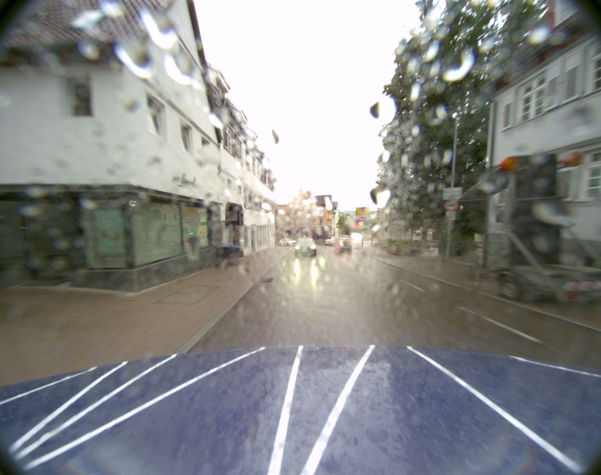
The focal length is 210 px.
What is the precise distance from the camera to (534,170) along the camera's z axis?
186 inches

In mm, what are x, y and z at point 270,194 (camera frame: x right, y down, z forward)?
(-3983, -5756, 26693)

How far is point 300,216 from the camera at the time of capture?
56.9m

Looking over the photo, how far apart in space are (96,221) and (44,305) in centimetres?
453

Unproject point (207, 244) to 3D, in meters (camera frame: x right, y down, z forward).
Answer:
(-4.45, 0.21, 9.99)

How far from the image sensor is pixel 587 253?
4.80 meters

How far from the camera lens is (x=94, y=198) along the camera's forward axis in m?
5.03

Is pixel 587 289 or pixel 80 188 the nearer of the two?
pixel 587 289

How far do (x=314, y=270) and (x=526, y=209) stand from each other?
24.3ft

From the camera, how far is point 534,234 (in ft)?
17.0

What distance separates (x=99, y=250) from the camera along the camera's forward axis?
26.4 feet

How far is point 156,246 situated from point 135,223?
1.02 metres

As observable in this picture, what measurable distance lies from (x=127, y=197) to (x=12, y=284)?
3875 millimetres

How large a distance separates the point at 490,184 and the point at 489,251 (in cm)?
423

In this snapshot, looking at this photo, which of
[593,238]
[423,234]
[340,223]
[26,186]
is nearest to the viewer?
[26,186]

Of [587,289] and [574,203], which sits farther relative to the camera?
[574,203]

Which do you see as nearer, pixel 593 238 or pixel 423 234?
pixel 593 238

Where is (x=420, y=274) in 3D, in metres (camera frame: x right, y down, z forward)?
(5.19, 1.50, 9.21)

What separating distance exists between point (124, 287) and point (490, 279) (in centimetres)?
971

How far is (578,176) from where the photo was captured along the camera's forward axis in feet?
19.8

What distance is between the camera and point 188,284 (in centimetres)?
704

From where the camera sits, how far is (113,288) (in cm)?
526

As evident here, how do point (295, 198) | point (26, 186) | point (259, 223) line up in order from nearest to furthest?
point (26, 186) → point (259, 223) → point (295, 198)
